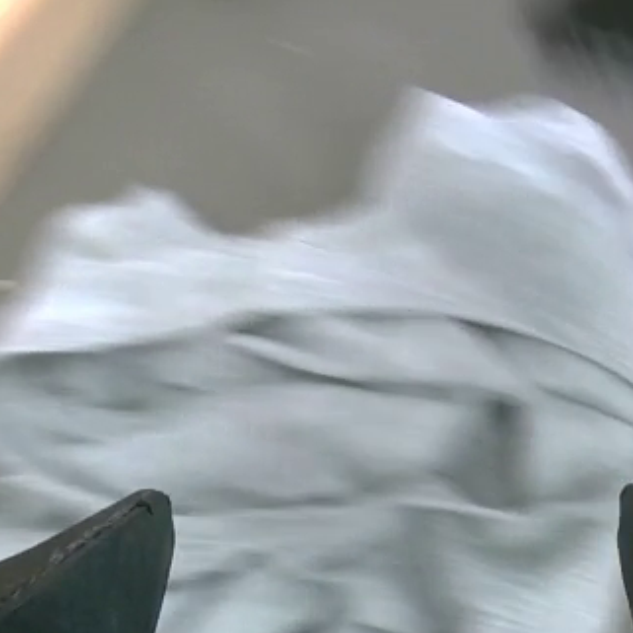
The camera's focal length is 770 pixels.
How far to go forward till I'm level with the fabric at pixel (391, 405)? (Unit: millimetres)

Approx. 66 mm.

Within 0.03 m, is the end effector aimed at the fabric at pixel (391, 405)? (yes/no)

No.

